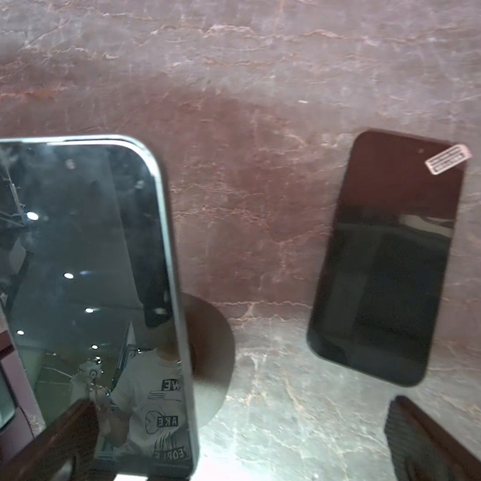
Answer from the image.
- required vertical TCP shift to the black phone at (393,221), wrist frame: up: 1.1 cm
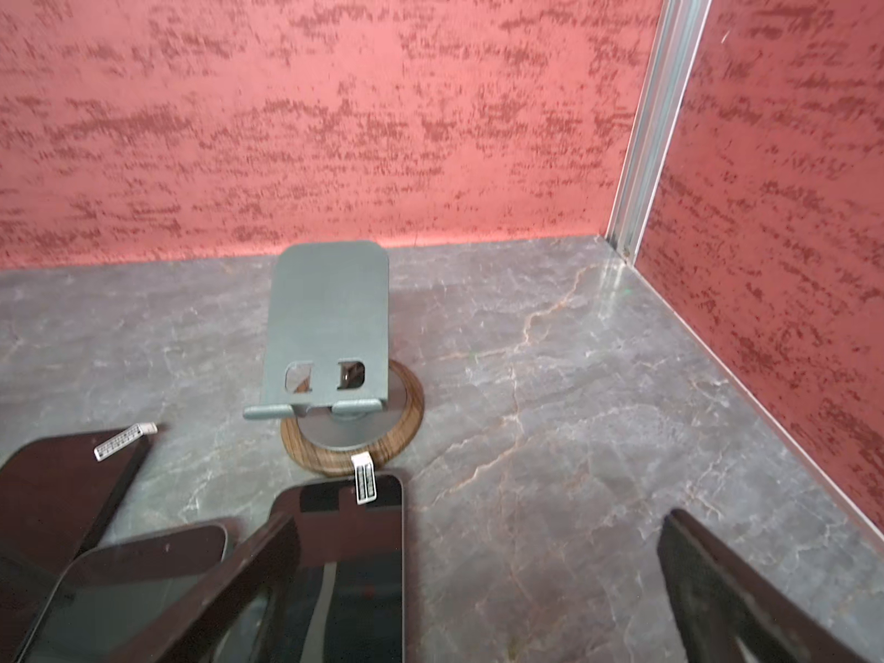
- required vertical TCP shift to the dark phone at (345,588), wrist frame: down: 9.6 cm
